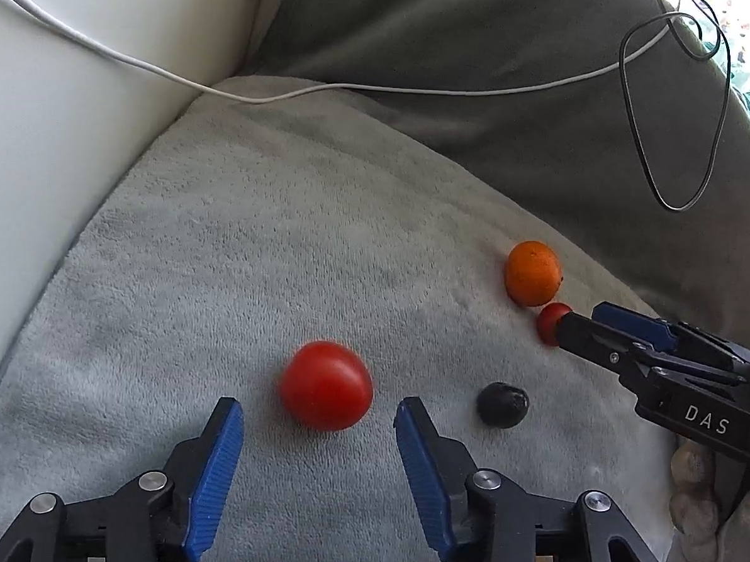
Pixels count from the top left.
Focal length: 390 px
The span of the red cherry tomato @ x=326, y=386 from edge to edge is 32 mm.
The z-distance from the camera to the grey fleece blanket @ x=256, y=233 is 165 mm.
